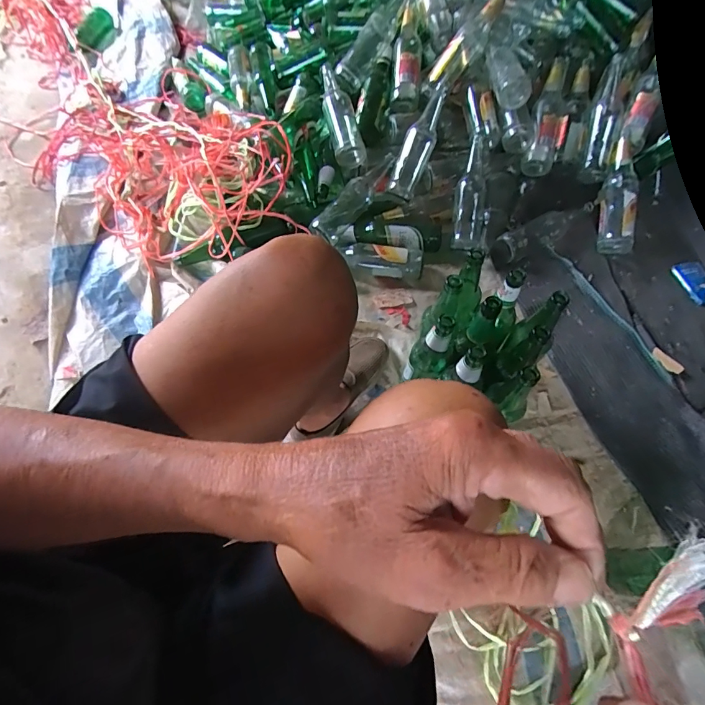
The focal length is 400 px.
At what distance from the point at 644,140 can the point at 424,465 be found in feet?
4.188

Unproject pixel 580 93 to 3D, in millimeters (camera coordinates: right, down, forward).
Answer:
(603, -683, 1069)

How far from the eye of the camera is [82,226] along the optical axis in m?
1.037

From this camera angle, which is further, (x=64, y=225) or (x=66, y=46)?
(x=66, y=46)

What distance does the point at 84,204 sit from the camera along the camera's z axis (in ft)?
3.511

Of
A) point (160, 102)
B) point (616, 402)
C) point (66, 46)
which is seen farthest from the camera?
point (66, 46)

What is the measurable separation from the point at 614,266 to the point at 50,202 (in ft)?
5.262

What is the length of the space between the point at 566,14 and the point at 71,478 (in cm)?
140.9

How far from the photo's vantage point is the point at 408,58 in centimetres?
101.0

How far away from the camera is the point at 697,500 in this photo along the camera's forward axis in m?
0.717

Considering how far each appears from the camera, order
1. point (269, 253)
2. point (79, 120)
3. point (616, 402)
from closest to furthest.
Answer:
point (269, 253) < point (616, 402) < point (79, 120)

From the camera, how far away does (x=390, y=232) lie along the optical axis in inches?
37.89

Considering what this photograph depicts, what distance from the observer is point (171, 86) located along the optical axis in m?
1.459

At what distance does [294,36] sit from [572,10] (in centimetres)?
82.0

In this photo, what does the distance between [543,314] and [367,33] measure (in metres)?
0.915

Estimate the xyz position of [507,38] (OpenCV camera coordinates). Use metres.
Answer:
(0.399, -0.808, 1.041)

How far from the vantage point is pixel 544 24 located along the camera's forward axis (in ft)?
3.414

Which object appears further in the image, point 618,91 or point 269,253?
point 618,91

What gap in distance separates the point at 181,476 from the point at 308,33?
1.542m

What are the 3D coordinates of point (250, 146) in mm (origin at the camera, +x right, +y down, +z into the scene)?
(-258, -519, 1020)

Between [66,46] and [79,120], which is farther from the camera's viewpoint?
[66,46]

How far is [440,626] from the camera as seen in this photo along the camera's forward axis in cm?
65.6

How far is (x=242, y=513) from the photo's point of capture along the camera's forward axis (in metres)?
0.161
